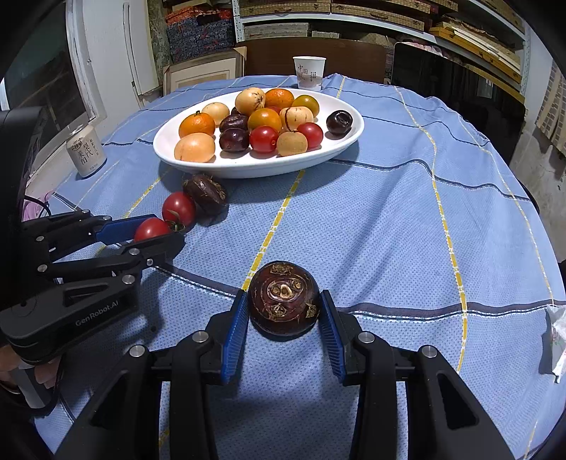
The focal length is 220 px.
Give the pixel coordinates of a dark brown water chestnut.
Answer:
[283,297]

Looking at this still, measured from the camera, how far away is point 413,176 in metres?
0.18

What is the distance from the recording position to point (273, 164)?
15.6 centimetres

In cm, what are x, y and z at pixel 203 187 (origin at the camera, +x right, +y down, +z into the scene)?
(-5.9, -3.9, 14.9)

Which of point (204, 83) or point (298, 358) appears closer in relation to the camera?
point (298, 358)

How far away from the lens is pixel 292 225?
0.543ft

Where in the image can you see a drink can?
[86,150]

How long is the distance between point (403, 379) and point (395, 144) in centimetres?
27.3

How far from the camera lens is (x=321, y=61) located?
1.132 ft

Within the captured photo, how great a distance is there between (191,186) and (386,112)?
37.5 centimetres

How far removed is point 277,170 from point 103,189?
24.9 cm

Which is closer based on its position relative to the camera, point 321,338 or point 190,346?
point 190,346

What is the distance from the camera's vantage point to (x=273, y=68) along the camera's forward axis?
99.2 centimetres

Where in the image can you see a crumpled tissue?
(557,340)

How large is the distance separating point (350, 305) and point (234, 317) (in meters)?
0.07

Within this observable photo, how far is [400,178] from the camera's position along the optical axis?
184 mm

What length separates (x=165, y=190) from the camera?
7.95 inches

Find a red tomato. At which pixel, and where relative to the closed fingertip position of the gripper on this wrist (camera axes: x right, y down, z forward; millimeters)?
[179, 209], offset (-82, -61, 23)

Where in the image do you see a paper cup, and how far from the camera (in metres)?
(309, 73), 0.364 metres

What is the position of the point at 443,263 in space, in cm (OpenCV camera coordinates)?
(12.3, 1.7, 13.6)

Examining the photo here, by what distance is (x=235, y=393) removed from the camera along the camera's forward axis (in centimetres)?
9.5

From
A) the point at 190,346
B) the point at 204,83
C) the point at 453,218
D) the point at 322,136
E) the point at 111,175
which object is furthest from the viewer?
the point at 204,83

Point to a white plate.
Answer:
(248, 172)
